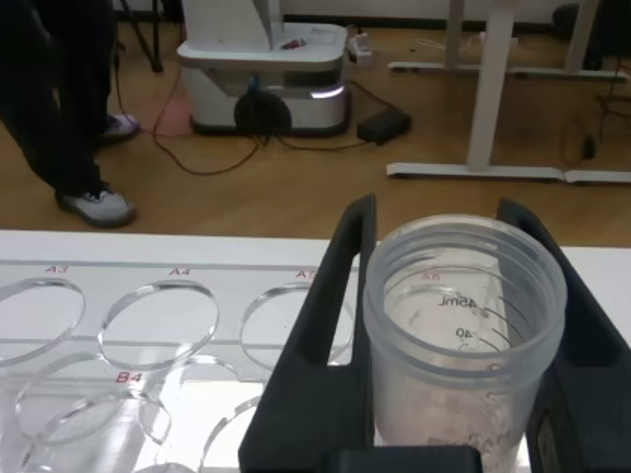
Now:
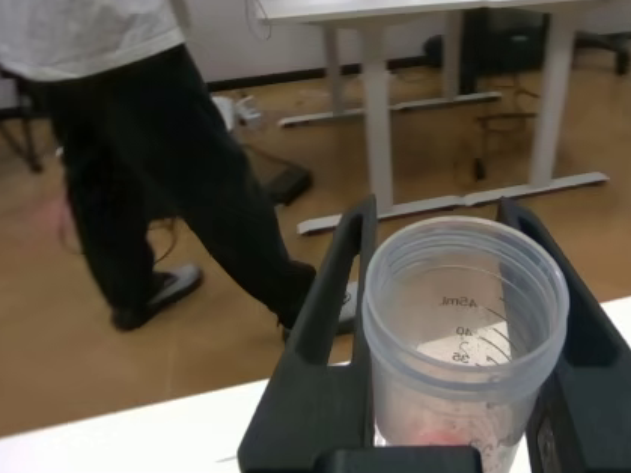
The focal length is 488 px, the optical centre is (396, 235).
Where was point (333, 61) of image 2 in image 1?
[457, 14]
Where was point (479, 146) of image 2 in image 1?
[594, 125]
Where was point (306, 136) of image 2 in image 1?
[413, 83]
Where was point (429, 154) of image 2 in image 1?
[537, 123]
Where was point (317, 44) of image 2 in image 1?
out of view
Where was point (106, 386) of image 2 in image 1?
hidden
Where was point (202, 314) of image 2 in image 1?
[278, 229]
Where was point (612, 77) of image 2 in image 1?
out of view
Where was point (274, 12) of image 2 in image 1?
out of view
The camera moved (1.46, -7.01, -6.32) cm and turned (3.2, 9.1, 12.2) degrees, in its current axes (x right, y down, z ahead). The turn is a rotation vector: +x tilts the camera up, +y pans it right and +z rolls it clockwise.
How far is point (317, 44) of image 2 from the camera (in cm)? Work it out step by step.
Same point in image 1: out of view, so can't triangulate
Depth ≈ 297.5 cm
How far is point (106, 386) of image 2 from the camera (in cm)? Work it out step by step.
Same point in image 1: hidden, so can't triangulate
Depth ≈ 118.3 cm
